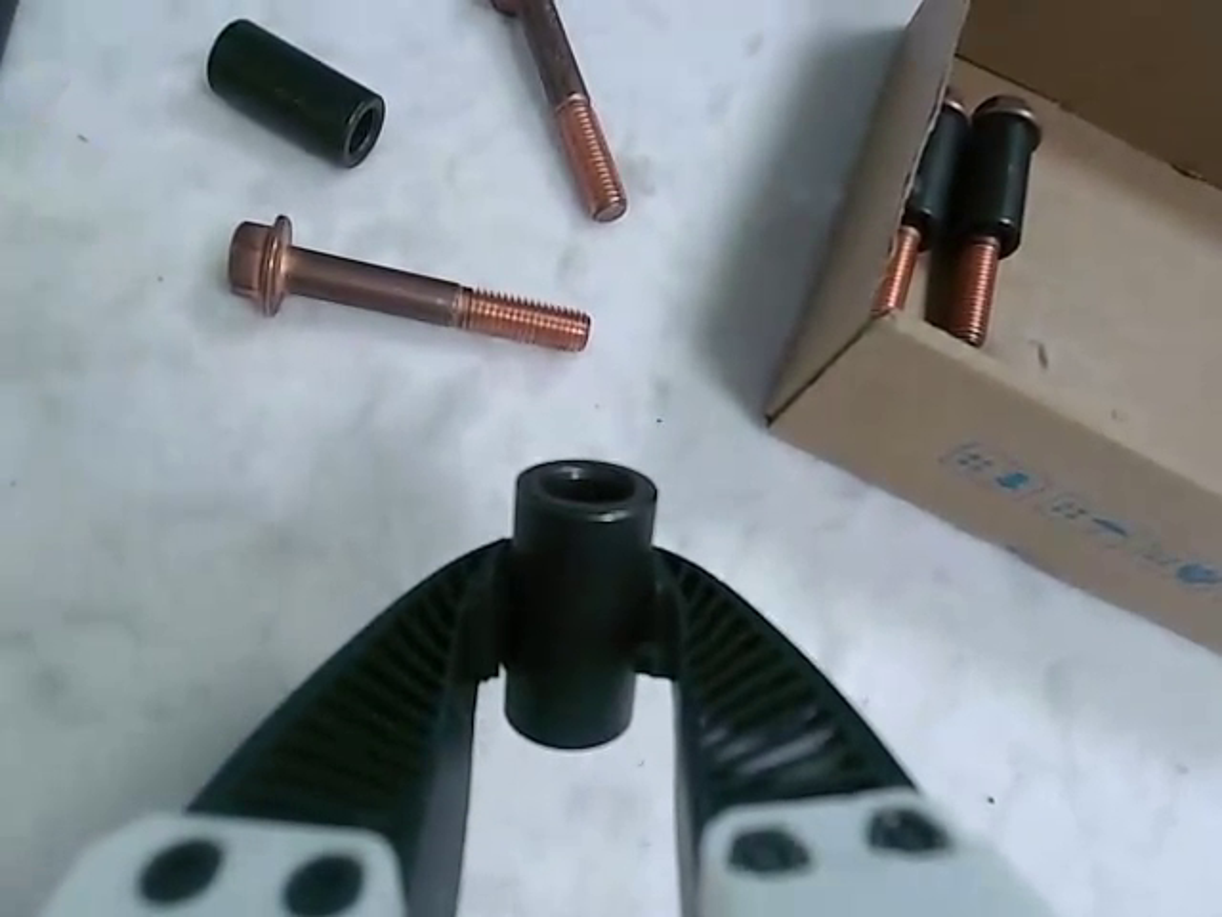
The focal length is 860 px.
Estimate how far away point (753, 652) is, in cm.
10.6
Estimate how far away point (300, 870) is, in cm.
7.1
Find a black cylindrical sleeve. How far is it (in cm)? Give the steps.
Pixel: (583, 652)
Opposite edges: (575, 748), (583, 463)
Size in pixels = sqrt((583 - 575)^2 + (748 - 463)^2) = 285 px
Actual size: about 4.2 cm
Depth = focal length * actual size / size in pixels = 860 * 4.2 / 285 = 12.7 cm
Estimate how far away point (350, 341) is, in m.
0.18
